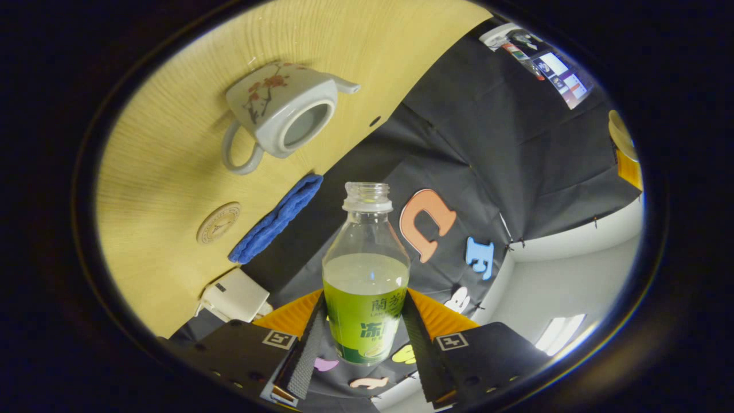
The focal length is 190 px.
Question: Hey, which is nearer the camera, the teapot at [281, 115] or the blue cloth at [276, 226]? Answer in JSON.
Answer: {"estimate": "teapot"}

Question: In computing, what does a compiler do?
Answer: It translates source code into another form, usually machine code, that a computer can run.

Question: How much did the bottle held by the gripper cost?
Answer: The photo doesn't show what it cost, so I can't tell.

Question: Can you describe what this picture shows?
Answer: A fisheye view of a gripper holding an open, green-labelled bottle near a wooden table with a floral white teapot, a rolled blue cloth and a round coaster, with colourful letters on a dark backdrop behind.

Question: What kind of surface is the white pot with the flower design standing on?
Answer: A light wood-grain tabletop.

